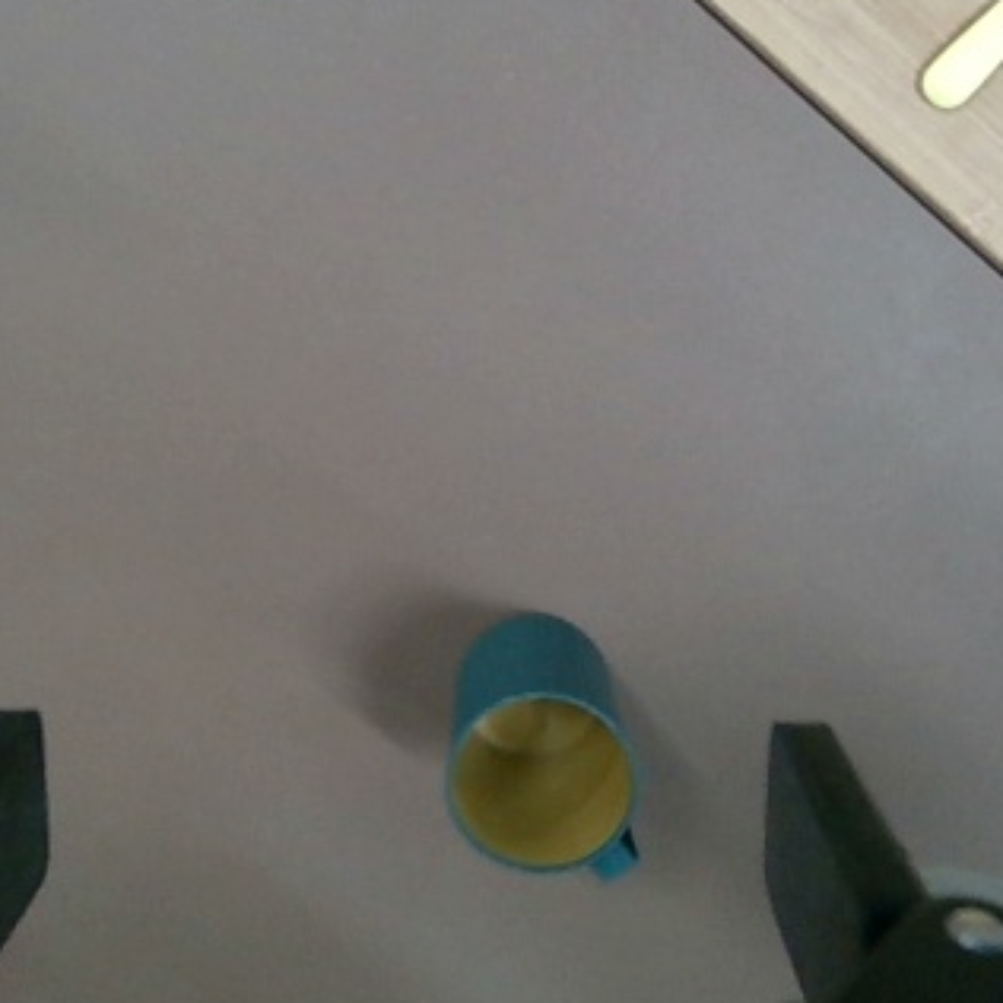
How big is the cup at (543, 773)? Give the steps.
True size ≈ 11.5 cm
Edges: (540, 871), (550, 618)
Size in pixels = √((550 - 540)² + (871 - 618)²) = 253 px
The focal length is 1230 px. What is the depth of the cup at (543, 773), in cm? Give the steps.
Depth = focal length × true size / size in pixels = 1230 × 11.5 / 253 = 55.9 cm
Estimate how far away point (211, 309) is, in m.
0.585
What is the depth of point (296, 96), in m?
0.571
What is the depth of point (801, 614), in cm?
60.9
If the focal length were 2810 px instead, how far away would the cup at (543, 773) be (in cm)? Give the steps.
Depth = focal length × true size / size in pixels = 2810 × 11.5 / 253 = 127.7 cm
